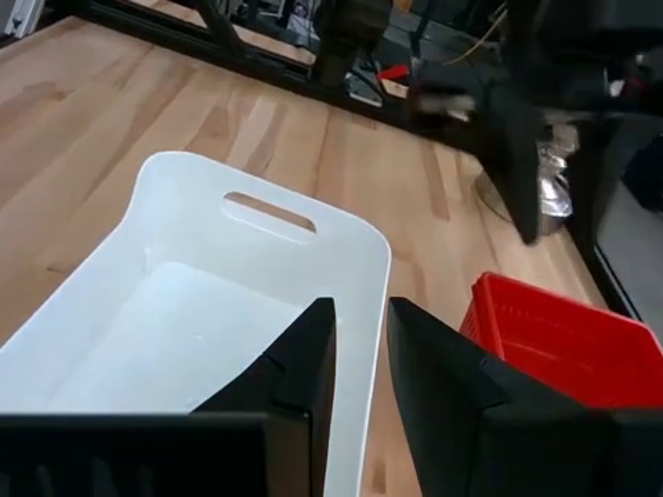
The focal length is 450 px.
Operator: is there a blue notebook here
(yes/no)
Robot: No.
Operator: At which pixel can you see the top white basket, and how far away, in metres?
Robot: (x=209, y=318), 0.28 m
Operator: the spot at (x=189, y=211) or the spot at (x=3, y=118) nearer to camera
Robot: The spot at (x=189, y=211).
